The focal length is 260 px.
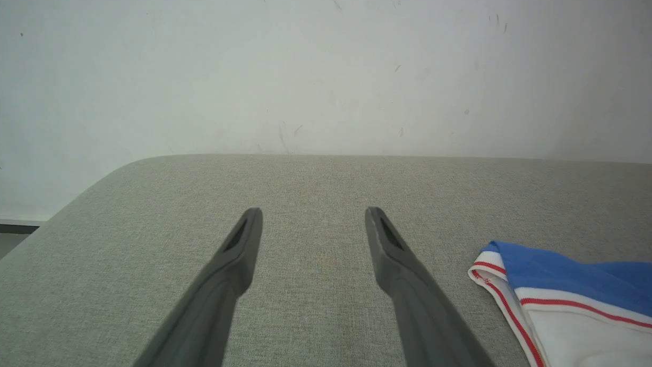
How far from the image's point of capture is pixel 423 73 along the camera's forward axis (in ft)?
1.652

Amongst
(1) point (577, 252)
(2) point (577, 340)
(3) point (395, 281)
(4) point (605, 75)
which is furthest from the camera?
(4) point (605, 75)

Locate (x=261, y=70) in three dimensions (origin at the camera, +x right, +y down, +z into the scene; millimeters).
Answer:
(-129, -225, 515)

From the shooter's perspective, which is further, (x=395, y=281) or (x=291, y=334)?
(x=291, y=334)

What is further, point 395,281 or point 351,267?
point 351,267

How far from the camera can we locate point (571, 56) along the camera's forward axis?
47.3 cm

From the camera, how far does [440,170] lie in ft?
1.259

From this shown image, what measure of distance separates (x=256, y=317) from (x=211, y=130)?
0.497 metres

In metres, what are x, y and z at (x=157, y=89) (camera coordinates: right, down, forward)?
(-0.359, -0.200, 0.542)

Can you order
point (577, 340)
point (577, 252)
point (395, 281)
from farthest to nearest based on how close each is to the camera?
point (577, 252)
point (577, 340)
point (395, 281)

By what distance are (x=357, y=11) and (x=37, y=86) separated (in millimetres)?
717

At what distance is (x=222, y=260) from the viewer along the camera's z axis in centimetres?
7.8

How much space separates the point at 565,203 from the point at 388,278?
347 millimetres

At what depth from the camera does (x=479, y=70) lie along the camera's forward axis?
19.54 inches

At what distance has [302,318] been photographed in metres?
0.203

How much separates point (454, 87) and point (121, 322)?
23.74 inches

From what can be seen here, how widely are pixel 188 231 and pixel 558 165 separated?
0.520 meters

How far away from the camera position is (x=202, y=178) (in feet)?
1.279

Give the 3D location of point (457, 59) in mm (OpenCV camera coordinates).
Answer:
(248, -235, 487)

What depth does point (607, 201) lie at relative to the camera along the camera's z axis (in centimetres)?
30.5

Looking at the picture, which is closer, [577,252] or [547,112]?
[577,252]

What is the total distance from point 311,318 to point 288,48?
18.25 inches

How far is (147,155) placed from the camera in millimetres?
636
